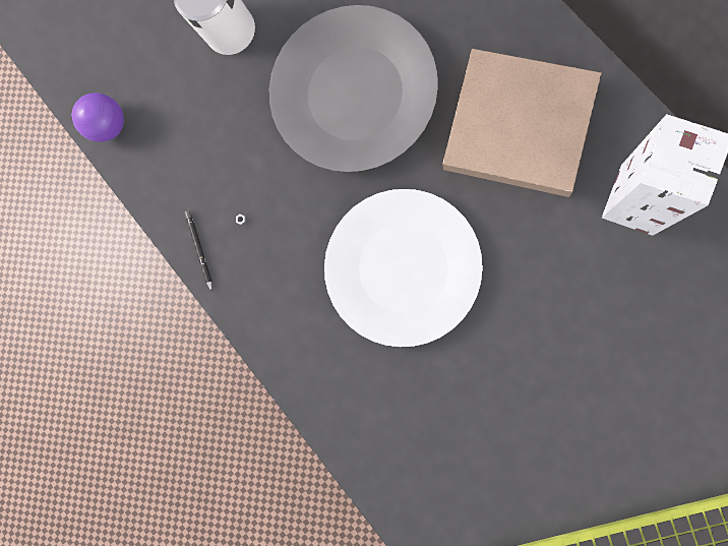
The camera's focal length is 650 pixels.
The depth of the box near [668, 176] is 625 millimetres.
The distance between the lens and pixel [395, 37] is 875 millimetres.
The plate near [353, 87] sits 889 millimetres from the camera.
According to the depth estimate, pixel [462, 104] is 833 millimetres from the camera.
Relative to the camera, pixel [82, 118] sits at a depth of 884 millimetres.
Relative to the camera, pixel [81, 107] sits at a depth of 884 millimetres.
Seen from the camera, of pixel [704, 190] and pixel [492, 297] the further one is pixel [492, 297].
